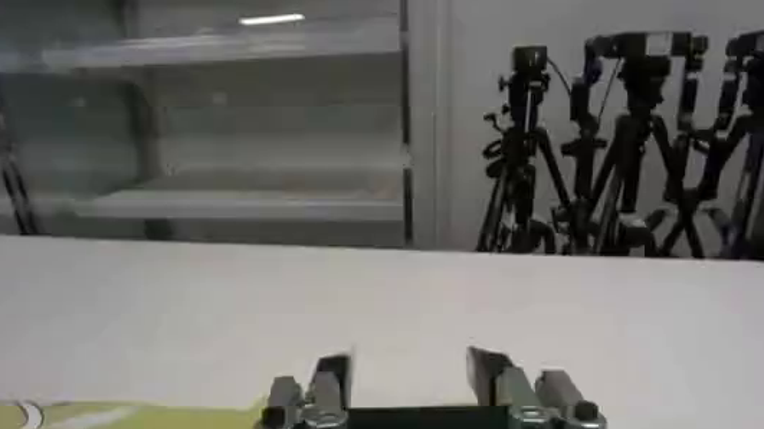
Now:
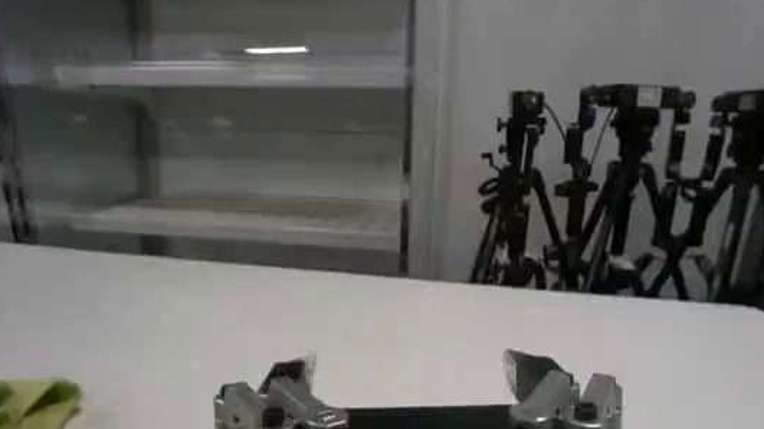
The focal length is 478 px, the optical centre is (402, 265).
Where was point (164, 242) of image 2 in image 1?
[168, 224]
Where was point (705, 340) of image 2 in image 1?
[721, 300]
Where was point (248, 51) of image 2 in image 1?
[241, 22]
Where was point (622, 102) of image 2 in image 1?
[629, 52]
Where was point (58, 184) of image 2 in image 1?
[57, 173]
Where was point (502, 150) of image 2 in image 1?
[505, 110]
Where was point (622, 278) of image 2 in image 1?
[634, 237]
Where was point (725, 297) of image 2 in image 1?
[741, 250]
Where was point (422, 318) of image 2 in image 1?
[427, 292]
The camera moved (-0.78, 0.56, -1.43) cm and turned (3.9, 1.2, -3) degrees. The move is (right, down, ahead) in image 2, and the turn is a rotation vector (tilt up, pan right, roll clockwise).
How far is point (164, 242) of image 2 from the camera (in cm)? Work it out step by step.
Match in image 1: (168, 224)
Lens distortion: small
Without the rotation = (168, 224) rotated by (-3.9, -1.2, 3) degrees = (158, 244)
Disparity in x = 158 − 164 = -6 px, too small to triangulate
Estimated depth ≈ 159.2 cm
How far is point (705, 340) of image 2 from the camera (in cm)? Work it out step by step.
Match in image 1: (721, 300)
Lens distortion: small
Without the rotation = (721, 300) rotated by (-3.9, -1.2, 3) degrees = (706, 349)
Disparity in y = 349 − 340 = 9 px, too small to triangulate
Estimated depth ≈ 48.6 cm
